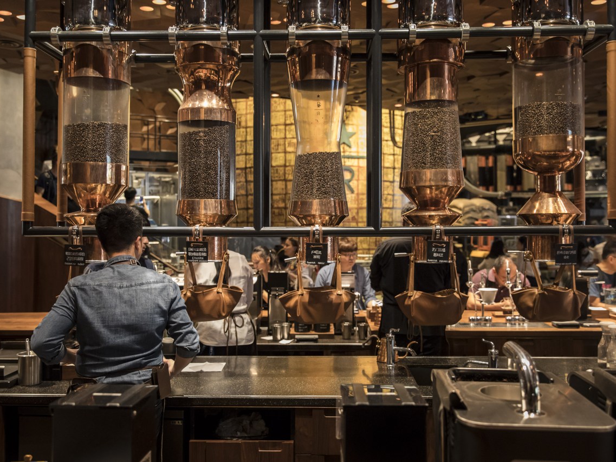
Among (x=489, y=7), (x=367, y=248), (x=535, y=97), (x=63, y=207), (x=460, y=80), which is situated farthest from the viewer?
(x=367, y=248)

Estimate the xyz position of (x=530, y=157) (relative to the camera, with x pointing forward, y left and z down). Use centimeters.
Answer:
(167, -63, -21)

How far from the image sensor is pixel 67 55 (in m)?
1.75

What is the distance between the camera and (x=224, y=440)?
2.57 meters

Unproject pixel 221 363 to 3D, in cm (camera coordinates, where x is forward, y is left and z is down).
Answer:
(307, 45, 69)

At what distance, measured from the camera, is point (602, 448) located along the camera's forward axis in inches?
40.7

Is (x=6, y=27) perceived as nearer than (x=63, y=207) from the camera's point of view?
No

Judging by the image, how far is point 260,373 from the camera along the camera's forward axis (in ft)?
9.25

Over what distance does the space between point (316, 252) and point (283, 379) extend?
48.9 inches

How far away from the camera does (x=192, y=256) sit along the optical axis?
5.58 feet

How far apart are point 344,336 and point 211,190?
2.87 m

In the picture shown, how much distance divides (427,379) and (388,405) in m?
1.80

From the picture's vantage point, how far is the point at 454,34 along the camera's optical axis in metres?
1.62

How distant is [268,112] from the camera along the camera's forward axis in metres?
1.87

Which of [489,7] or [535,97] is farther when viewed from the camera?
[489,7]

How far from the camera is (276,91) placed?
839 centimetres

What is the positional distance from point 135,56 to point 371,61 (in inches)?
29.4

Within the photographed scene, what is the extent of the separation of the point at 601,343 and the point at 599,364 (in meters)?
0.11

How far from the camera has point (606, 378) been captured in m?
1.30

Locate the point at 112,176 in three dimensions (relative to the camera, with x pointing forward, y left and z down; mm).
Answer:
(1722, 575, -159)

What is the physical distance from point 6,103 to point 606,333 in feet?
23.2

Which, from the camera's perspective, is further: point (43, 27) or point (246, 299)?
point (43, 27)

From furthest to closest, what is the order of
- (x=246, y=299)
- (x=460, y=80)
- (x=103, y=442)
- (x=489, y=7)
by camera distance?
(x=460, y=80) → (x=489, y=7) → (x=246, y=299) → (x=103, y=442)
